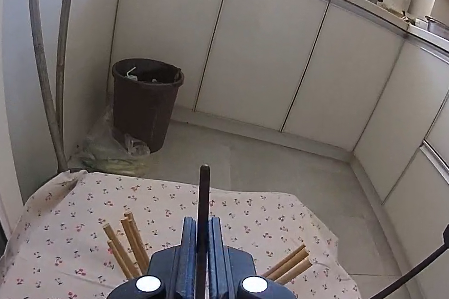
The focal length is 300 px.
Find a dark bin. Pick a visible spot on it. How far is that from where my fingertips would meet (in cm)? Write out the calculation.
Where the fingertips would meet: at (203, 231), depth ~ 13.1 cm
Dark bin: at (143, 101), depth ~ 95.7 cm
Forward = object depth - fingertip depth = 95.7 - 13.1 = 82.6 cm
Right of the fingertips ~ -19.8 cm
Down from the fingertips ~ -20.9 cm
Distance = sqrt(forward**2 + right**2 + down**2) = sqrt(82.6**2 + (-19.8)**2 + (-20.9)**2) = 87.5 cm
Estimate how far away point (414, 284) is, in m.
0.753
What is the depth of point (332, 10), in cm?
98.8
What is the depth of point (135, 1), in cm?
101.8
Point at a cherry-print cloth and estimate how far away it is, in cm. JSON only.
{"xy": [276, 221], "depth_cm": 57.7}
